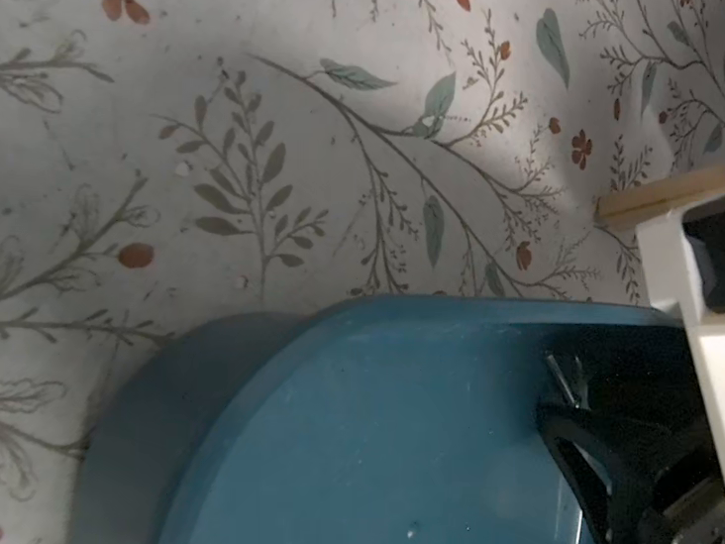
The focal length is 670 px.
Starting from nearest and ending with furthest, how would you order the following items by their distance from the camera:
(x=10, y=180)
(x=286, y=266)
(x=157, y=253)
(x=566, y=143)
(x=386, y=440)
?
(x=10, y=180) < (x=157, y=253) < (x=286, y=266) < (x=386, y=440) < (x=566, y=143)

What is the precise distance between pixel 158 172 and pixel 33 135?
0.03 metres

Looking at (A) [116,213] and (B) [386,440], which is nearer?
(A) [116,213]

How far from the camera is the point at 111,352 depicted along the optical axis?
6.89 inches

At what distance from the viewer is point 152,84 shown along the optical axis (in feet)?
0.58

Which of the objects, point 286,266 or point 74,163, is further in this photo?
point 286,266

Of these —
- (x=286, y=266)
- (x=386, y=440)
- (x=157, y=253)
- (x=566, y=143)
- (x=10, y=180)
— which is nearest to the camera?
(x=10, y=180)

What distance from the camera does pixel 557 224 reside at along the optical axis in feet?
0.94

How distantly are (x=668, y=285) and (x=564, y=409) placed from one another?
86mm

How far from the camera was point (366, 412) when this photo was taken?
0.22 meters

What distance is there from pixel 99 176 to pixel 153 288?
2.7cm

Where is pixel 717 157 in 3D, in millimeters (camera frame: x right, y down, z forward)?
(229, -70, 392)

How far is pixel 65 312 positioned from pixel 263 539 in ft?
0.26

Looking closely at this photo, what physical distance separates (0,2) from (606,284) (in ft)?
0.85

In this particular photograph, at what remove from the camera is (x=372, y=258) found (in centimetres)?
22.2

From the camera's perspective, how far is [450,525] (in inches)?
9.88

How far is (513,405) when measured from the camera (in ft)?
0.87

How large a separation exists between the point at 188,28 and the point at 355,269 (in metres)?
0.08

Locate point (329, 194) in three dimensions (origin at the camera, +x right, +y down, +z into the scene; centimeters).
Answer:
(-0.8, -2.2, 21.0)

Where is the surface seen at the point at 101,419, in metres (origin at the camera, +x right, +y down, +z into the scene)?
(-0.058, 0.033, 0.174)

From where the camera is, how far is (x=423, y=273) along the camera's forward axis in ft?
0.78

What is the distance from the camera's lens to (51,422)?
16.9 cm
